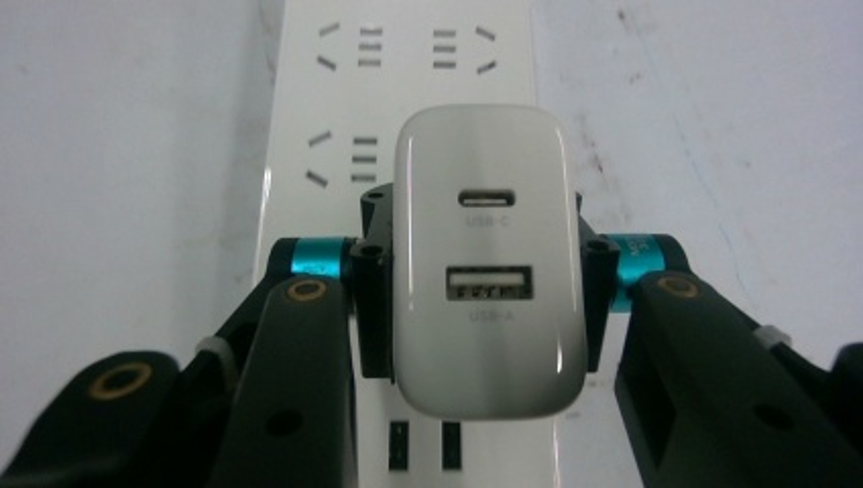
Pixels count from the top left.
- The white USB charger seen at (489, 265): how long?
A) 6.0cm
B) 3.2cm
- A
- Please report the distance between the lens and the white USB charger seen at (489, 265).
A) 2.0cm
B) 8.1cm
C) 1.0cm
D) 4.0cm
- B
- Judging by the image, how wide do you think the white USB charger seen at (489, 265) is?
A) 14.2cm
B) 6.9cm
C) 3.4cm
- C
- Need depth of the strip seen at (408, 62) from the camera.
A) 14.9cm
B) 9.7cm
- A
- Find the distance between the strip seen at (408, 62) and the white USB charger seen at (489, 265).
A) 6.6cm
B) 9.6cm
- B
